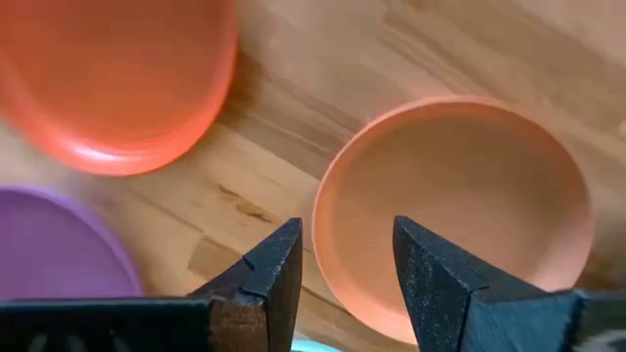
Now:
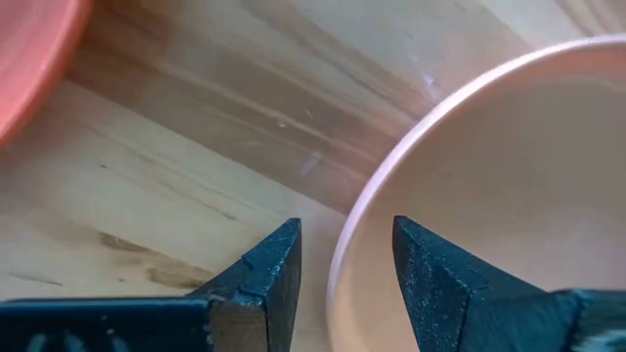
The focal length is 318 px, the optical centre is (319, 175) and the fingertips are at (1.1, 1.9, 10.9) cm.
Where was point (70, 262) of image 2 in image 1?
[205, 197]
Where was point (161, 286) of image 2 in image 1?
[239, 213]
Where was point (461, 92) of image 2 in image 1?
[375, 121]
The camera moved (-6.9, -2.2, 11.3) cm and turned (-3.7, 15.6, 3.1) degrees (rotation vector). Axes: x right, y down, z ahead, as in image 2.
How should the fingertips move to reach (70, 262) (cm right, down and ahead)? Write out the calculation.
Match in image 1: (205, 197)
Lens distortion: small
Corrected for the turn = (205, 197) rotated by (3.7, -15.6, -3.1) degrees = (95, 188)
Parallax in y = 188 − 262 = -74 px
Pixels from centre = 188 − 175 = 13 px
Depth = (focal length × move down − pixels from centre × move ahead) ÷ parallax = (318 × (-2.2) − 13 × 11.3) ÷ (-74) = (-699.6 − 146.9) ÷ (-74) = -846.5 ÷ (-74) = 11.4 cm
Right of the camera = (x − centre x) × depth ÷ focal length = (70 − 319) × 11.4 ÷ 318 = -8.9 cm
Down from the camera = (y − centre y) × depth ÷ focal length = (262 − 175) × 11.4 ÷ 318 = 3.1 cm
From the fingertips = (right, down, depth) − fingertips = (-8.9, 3.1, 11.4) − (1.1, 1.9, 10.9) = (-10.0, 1.2, 0.5) cm
If I closed now, would that point be between the fingertips? no
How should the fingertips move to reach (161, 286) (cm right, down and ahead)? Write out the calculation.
Match in image 1: (239, 213)
Lens distortion: small
Corrected for the turn = (239, 213) rotated by (3.7, -15.6, -3.1) degrees = (140, 203)
Parallax in y = 203 − 286 = -83 px
Pixels from centre = 203 − 175 = 28 px
Depth = (focal length × move down − pixels from centre × move ahead) ÷ parallax = (318 × (-2.2) − 28 × 11.3) ÷ (-83) = (-699.6 − 316.4) ÷ (-83) = -1016 ÷ (-83) = 12.2 cm
Right of the camera = (x − centre x) × depth ÷ focal length = (161 − 319) × 12.2 ÷ 318 = -6.1 cm
Down from the camera = (y − centre y) × depth ÷ focal length = (286 − 175) × 12.2 ÷ 318 = 4.3 cm
From the fingertips = (right, down, depth) − fingertips = (-6.1, 4.3, 12.2) − (1.1, 1.9, 10.9) = (-7.2, 2.4, 1.3) cm
If I closed now, would that point be between the fingertips? no
